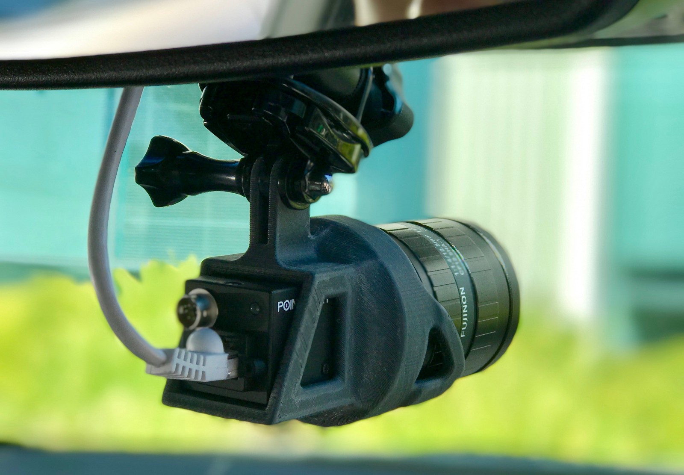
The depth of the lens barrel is 30.3 cm.
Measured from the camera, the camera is 25.1 cm away.
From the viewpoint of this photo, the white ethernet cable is 23.9 cm away.
